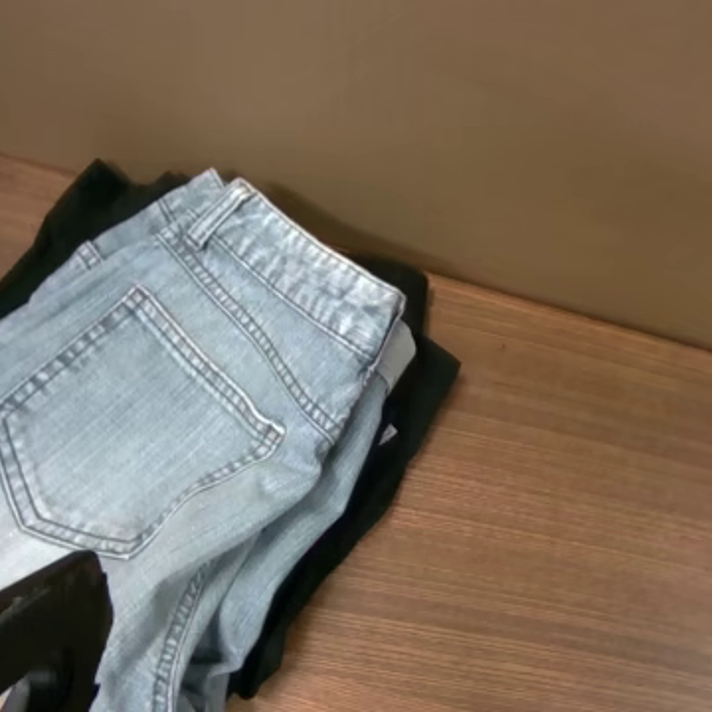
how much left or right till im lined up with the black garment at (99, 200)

23 centimeters left

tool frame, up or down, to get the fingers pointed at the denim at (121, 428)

down

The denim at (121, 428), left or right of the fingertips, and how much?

17 centimeters left

